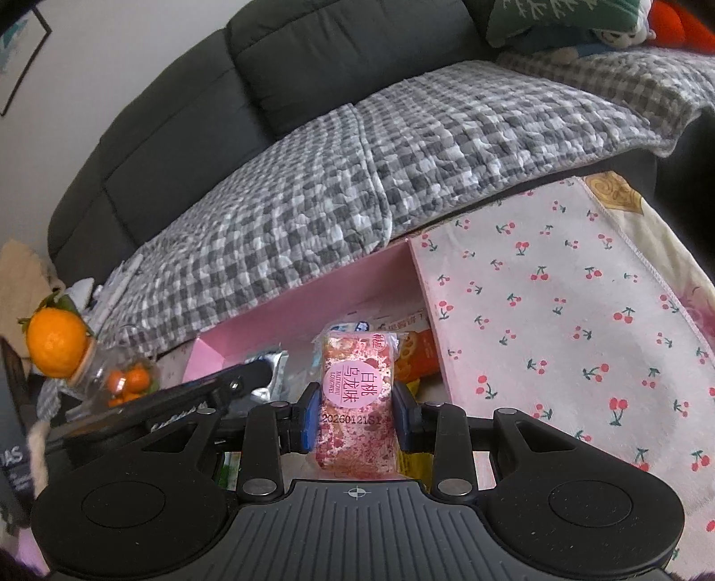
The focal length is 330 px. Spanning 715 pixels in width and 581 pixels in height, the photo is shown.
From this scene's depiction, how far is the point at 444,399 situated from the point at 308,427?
0.438 ft

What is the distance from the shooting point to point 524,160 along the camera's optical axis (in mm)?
271

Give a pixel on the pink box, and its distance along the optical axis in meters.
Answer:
(313, 309), 0.309 meters

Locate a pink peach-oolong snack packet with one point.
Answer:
[358,402]

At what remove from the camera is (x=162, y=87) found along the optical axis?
68.7cm

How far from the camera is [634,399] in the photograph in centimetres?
14.0

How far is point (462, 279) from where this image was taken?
269 mm

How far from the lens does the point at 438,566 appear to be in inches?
1.43

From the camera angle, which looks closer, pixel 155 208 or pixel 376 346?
pixel 376 346

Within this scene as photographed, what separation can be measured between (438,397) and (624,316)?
5.63 inches

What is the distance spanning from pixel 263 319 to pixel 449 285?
0.18m

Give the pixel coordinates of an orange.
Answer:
(56,342)

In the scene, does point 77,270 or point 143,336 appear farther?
point 77,270

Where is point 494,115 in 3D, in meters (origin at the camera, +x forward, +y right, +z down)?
(0.298, 0.148, -0.210)

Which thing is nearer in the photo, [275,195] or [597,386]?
[597,386]

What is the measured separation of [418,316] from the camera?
24.8cm

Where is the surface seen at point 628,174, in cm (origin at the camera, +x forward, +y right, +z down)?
(23.7, 27.8, -13.8)

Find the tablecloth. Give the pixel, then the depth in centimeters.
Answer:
[581,313], 19.3 centimeters

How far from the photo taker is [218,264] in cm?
39.0

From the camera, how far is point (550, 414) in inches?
6.57

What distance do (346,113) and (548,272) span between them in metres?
0.54
